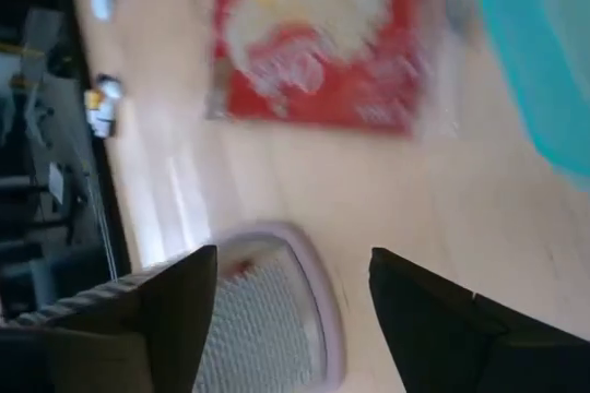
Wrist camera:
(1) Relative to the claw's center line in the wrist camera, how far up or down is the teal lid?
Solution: I'd say 54 mm up.
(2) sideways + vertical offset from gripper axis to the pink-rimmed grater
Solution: Correction is 6 mm left and 65 mm down.
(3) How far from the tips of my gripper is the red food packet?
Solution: 142 mm from the fingertips.
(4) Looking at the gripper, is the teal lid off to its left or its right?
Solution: From what I can see, right.
